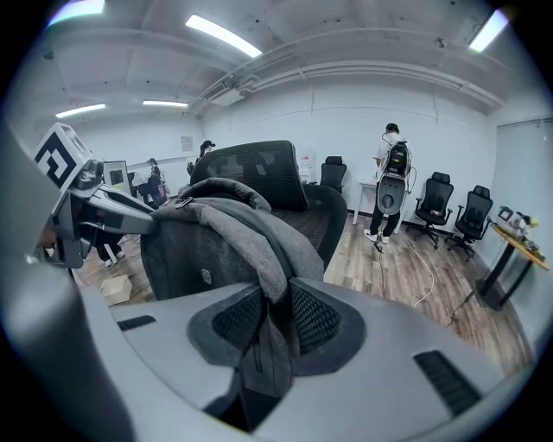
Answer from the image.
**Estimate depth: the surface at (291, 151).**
24.1 cm

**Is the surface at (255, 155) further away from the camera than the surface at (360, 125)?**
no

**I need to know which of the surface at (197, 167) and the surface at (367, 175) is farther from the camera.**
the surface at (367, 175)

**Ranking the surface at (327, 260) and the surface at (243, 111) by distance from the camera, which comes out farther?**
the surface at (243, 111)

